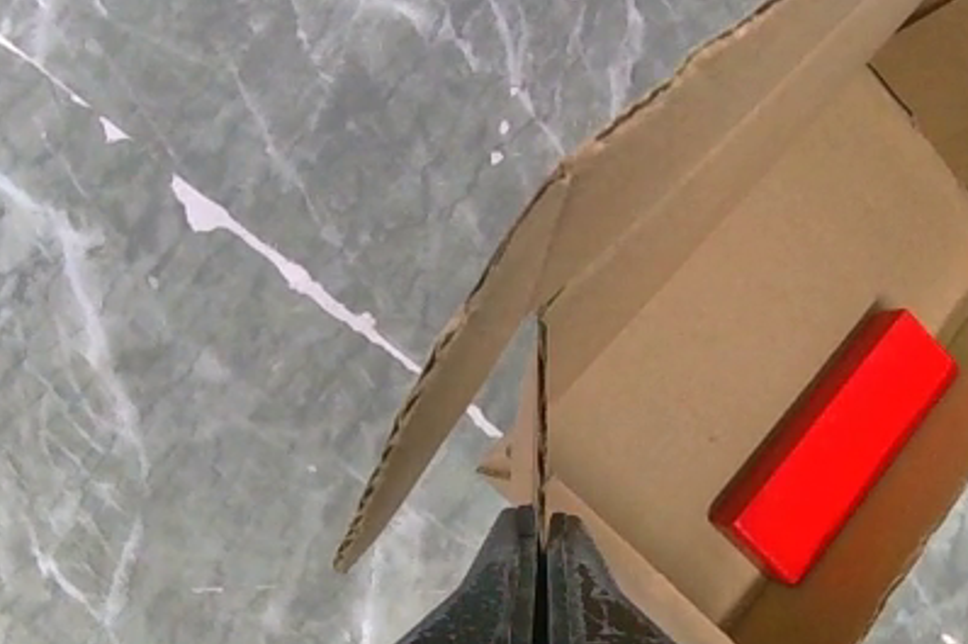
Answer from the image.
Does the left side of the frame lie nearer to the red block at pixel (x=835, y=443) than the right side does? No.
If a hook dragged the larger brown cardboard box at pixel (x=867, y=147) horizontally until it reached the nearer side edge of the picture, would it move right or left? Right.
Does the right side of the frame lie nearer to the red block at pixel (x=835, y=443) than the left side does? Yes.
